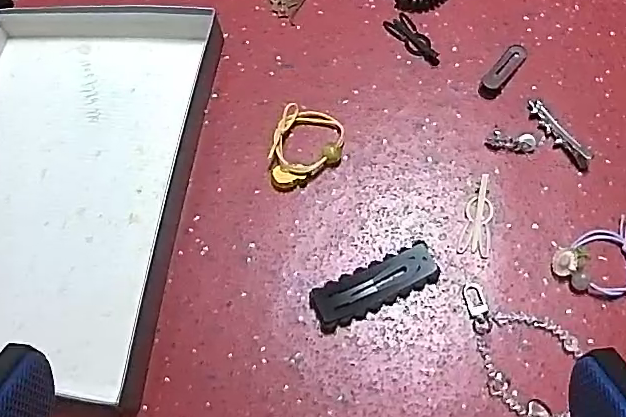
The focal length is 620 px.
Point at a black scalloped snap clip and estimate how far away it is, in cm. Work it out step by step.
Pixel: (387, 281)
Edge pixels: (316, 313), (433, 259)
Size in the image = √((433 - 316)² + (313 - 259)²) = 129 px
True size ≈ 7.9 cm
Distance = focal length · true size / size in the image = 620 · 7.9 / 129 = 38.0 cm
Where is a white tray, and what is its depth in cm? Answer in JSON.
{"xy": [42, 217], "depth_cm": 41.4}
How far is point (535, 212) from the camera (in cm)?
39.0
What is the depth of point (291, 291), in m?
0.381
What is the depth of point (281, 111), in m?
0.440
